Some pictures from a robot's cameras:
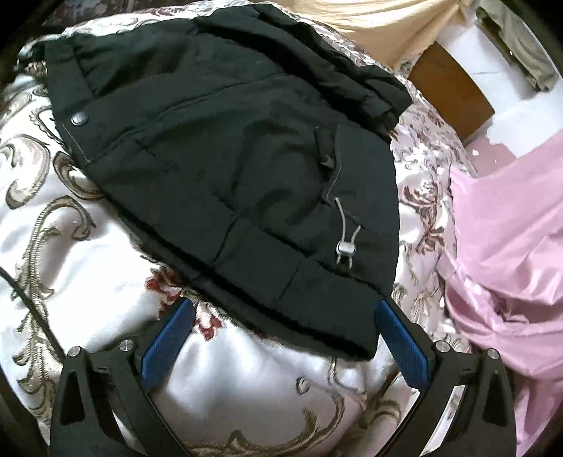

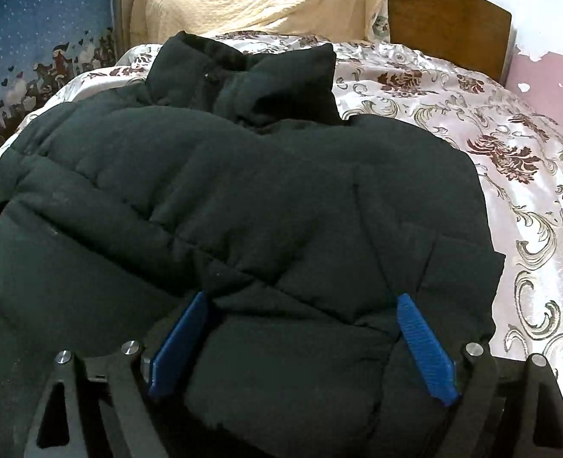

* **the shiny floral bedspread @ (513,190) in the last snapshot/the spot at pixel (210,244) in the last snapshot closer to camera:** the spot at pixel (210,244) in the last snapshot
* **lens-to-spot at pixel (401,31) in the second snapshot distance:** 968mm
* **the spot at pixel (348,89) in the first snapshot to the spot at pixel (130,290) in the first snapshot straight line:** 393mm
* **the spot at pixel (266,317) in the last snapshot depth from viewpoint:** 118mm
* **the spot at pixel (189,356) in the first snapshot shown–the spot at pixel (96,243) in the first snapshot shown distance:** 89mm
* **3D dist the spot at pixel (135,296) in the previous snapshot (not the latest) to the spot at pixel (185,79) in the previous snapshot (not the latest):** 191mm
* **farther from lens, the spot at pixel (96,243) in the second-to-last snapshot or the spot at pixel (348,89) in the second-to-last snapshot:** the spot at pixel (348,89) in the second-to-last snapshot
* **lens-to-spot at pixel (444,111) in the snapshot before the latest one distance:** 1120mm
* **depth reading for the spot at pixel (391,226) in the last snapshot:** 127mm
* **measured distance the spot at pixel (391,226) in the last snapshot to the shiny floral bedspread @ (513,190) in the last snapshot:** 275mm
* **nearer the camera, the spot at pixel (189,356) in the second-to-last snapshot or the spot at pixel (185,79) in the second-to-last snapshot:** the spot at pixel (189,356) in the second-to-last snapshot
